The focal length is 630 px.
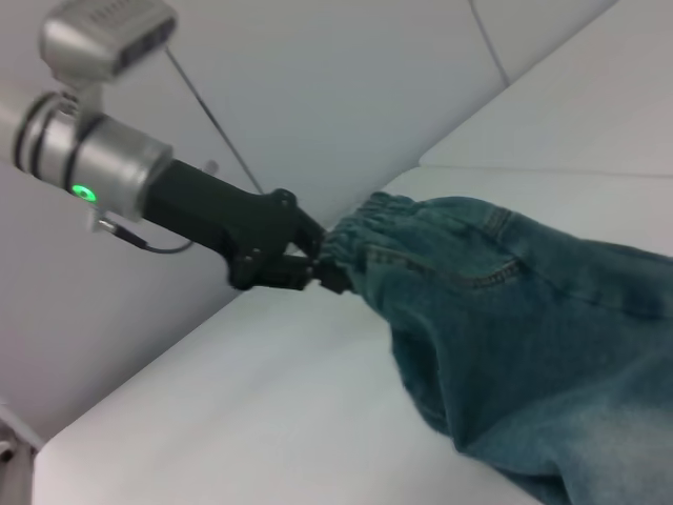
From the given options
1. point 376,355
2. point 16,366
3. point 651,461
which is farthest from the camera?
point 16,366

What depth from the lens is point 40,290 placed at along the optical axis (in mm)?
716

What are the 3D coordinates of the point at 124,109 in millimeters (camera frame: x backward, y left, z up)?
(-696, 237, 156)

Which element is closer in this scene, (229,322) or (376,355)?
(376,355)

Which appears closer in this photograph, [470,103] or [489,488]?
[489,488]

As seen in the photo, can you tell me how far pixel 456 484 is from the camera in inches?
14.25

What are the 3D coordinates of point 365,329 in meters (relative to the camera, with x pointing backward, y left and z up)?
(-0.564, -0.020, -0.067)

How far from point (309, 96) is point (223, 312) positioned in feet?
0.945

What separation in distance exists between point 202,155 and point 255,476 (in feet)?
1.309

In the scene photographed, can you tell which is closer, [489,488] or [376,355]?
[489,488]

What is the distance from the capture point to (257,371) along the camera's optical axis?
0.611 metres

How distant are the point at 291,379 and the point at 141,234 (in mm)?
302

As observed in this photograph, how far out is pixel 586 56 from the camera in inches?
33.45

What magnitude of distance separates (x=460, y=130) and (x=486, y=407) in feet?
1.883

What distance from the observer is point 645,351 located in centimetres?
36.3

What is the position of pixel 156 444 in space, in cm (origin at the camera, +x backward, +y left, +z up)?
(-60.1, 17.5, -17.8)

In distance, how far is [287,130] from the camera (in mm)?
777

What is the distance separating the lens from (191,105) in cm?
72.2

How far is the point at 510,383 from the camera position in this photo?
37.9 cm

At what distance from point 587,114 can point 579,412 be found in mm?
441

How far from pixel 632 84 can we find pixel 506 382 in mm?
460

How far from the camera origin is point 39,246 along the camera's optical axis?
27.68 inches

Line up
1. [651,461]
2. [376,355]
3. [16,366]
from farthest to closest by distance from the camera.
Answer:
[16,366], [376,355], [651,461]
